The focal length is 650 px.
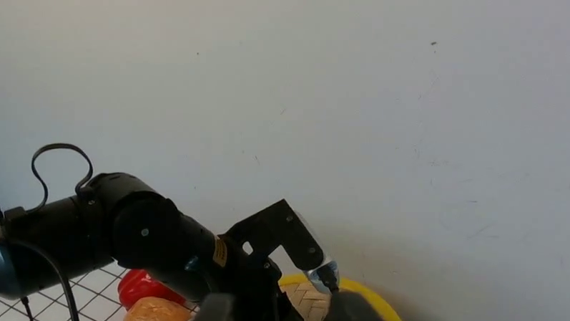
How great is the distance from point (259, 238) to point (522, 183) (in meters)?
0.248

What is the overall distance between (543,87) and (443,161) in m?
0.122

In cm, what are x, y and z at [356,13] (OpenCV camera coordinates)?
(6.4, -13.2, 59.3)

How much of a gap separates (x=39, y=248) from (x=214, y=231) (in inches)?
16.81

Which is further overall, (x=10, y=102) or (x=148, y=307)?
(x=10, y=102)

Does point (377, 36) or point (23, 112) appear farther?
point (23, 112)

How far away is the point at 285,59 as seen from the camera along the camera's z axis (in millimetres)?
657

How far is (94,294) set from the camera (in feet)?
3.105

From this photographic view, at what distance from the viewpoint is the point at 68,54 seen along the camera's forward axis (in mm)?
810

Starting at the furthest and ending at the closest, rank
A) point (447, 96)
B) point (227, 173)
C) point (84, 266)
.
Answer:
point (227, 173)
point (447, 96)
point (84, 266)

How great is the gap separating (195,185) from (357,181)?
236mm

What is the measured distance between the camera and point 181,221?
50.8 cm

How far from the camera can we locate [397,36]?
0.587 metres

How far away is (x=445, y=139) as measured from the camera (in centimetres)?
62.1

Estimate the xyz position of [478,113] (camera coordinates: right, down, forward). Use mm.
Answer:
(173, -42, 591)

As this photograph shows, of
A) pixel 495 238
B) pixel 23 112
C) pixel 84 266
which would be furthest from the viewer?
pixel 23 112

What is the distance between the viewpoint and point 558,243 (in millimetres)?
626

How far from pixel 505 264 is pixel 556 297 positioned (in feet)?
0.190

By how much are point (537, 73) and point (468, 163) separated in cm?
11.3

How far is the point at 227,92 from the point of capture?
2.361 ft

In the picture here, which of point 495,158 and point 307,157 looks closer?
point 495,158

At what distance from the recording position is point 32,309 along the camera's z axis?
3.043 ft

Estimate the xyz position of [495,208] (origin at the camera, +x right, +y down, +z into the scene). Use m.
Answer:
(0.203, 0.046, 0.638)
